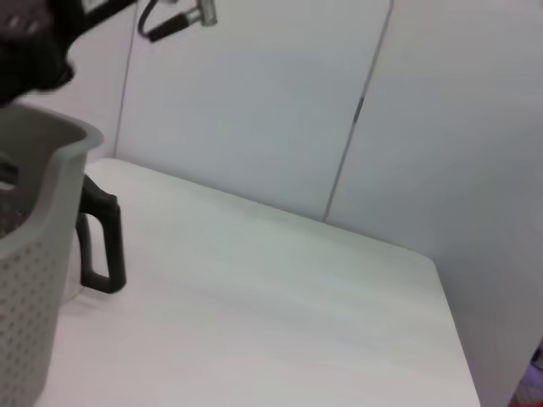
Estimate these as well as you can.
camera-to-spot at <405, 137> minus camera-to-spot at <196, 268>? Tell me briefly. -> 202 mm more distance.
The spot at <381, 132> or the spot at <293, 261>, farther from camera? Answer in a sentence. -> My answer is the spot at <381, 132>.
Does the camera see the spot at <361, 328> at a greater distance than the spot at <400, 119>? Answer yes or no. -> no
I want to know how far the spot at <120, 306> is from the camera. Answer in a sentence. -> It's 492 mm away.
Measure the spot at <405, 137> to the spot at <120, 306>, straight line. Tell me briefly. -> About 513 mm, straight-line.
